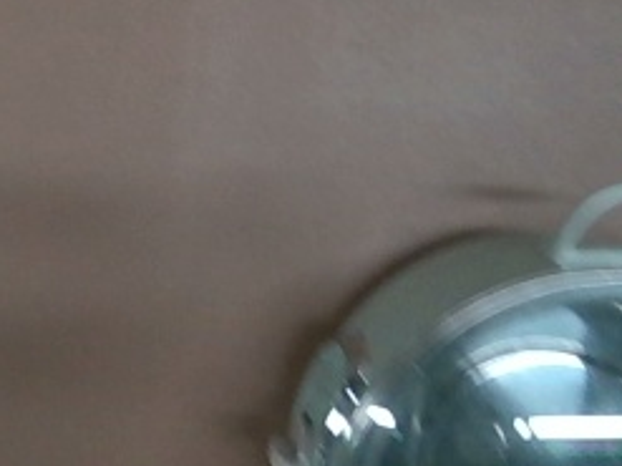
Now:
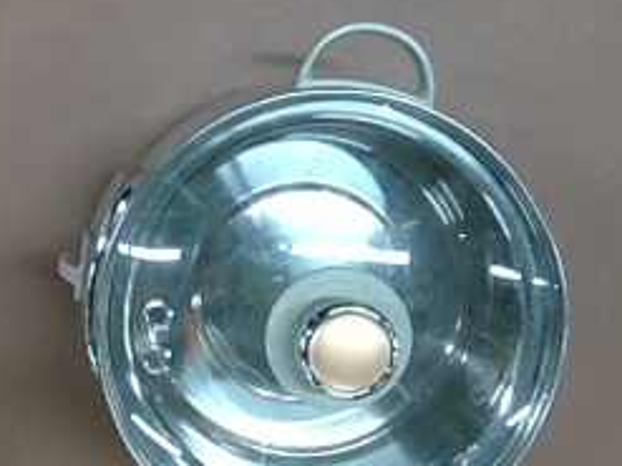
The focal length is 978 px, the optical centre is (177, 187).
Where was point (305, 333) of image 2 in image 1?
out of view
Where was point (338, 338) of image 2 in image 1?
out of view
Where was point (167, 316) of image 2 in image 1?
out of view
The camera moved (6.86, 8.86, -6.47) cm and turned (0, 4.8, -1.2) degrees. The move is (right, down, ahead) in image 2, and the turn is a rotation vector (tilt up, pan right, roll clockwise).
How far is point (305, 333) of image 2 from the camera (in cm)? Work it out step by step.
In image 1: out of view, so can't triangulate
Depth by eye ≈ 45.2 cm
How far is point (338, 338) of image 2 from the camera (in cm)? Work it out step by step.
In image 1: out of view, so can't triangulate
Depth by eye ≈ 44.4 cm
